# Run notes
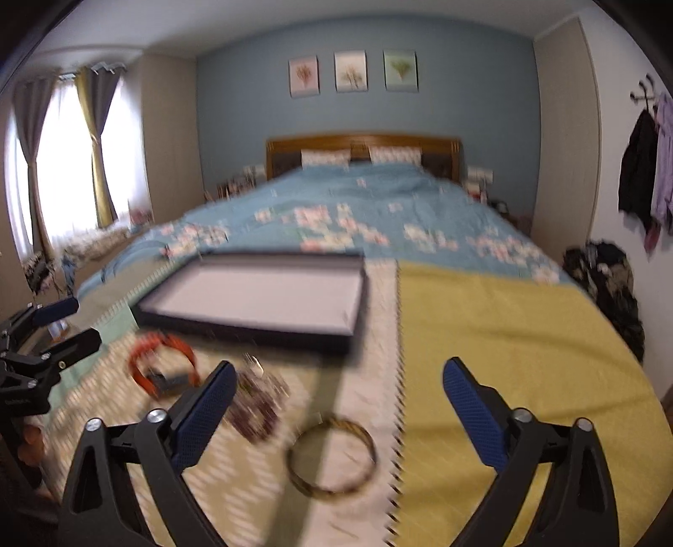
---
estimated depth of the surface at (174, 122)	1.86 m
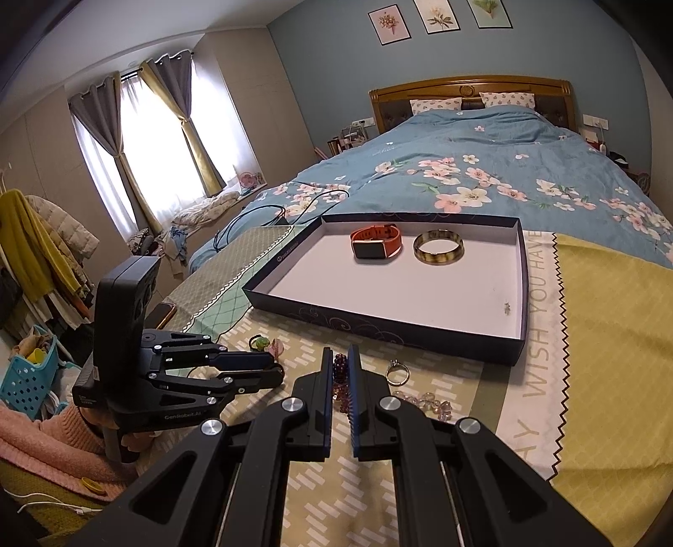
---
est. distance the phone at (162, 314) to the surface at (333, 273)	0.32 m
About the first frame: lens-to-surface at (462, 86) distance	1.54 m
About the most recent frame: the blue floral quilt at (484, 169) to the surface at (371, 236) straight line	0.61 m
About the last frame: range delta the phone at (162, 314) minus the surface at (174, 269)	-1.44 m
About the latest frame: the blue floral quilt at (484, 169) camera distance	0.66 m
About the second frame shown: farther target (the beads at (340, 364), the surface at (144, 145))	the surface at (144, 145)
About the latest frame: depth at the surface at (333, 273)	0.32 m
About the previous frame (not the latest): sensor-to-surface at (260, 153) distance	2.28 m
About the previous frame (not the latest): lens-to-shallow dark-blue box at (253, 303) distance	0.32 m
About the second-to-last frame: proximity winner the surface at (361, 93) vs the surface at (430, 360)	the surface at (430, 360)
